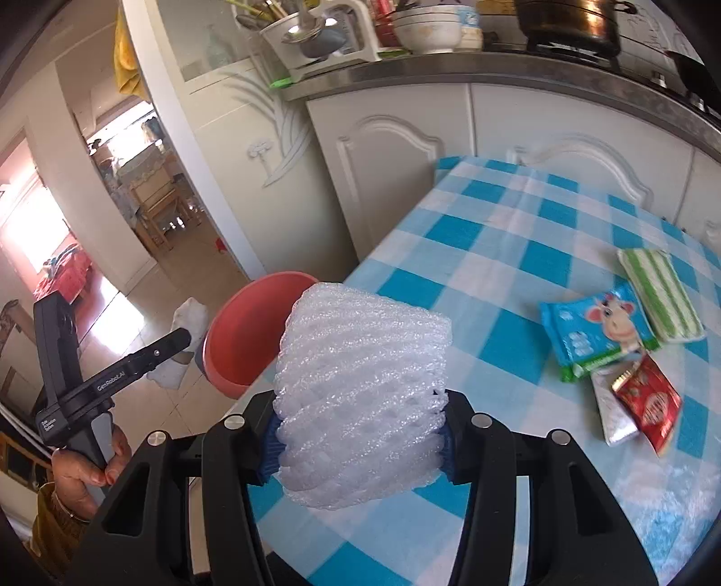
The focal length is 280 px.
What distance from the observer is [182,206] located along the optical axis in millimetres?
2110

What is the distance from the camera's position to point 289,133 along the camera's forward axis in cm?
63.9

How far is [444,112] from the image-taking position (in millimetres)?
403

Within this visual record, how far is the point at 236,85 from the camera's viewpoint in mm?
471

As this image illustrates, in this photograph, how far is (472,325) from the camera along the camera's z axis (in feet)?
0.729

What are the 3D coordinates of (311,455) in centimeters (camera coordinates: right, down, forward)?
(-1.6, 5.0, 7.8)

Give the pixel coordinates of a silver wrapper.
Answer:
(613, 415)

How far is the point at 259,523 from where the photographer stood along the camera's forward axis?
0.480 feet

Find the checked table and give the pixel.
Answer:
[496, 253]

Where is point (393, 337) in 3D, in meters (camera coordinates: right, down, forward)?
(0.011, 0.014, 0.101)

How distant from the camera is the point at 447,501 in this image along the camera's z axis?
139 millimetres

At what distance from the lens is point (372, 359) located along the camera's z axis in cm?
9.4

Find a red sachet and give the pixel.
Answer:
(649, 401)

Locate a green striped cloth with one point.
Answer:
(663,293)

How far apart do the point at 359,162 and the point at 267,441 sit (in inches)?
25.92

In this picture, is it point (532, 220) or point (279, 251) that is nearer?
point (532, 220)

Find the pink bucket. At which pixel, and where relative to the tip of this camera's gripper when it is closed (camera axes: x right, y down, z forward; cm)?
[244, 334], offset (-22.0, 2.9, 34.8)

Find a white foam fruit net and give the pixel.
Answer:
[361,397]

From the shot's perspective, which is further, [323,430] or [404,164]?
[404,164]

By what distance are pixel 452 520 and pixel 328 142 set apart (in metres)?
0.739

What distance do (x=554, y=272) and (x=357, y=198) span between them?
22.84 inches

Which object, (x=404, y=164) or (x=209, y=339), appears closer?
(x=209, y=339)

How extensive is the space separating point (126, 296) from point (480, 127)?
268.2 cm
